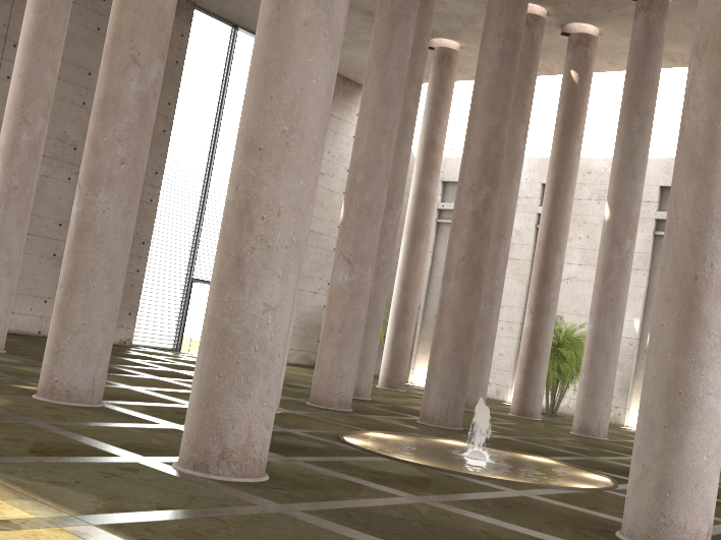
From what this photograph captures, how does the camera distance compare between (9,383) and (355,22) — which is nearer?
(9,383)

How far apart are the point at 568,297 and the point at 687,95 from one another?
20394mm

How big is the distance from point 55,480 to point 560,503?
5265 millimetres

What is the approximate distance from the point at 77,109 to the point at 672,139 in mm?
17231

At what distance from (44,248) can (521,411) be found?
1338 cm

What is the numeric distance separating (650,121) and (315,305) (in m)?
15.4

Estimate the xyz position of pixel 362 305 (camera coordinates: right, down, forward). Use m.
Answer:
(0.04, 0.67, 16.99)

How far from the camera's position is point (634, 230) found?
66.6 ft

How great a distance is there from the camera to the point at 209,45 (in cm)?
2834

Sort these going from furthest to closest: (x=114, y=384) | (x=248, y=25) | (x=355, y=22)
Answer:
(x=248, y=25)
(x=355, y=22)
(x=114, y=384)

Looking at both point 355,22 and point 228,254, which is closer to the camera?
point 228,254

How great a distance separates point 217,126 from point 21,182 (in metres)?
11.7

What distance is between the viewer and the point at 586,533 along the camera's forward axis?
26.6ft

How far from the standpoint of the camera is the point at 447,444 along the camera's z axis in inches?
542

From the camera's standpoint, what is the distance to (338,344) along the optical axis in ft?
55.2

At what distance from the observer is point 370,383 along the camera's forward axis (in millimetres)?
20693

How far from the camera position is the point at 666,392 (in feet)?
26.2

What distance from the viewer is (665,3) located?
20622 millimetres

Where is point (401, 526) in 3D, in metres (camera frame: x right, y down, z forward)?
(0.33, 2.05, 7.21)

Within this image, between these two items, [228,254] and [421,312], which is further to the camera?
[421,312]

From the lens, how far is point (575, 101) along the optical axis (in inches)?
927

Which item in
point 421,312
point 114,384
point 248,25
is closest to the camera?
point 114,384

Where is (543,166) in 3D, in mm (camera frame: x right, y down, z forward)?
(6091, -3462, 29781)
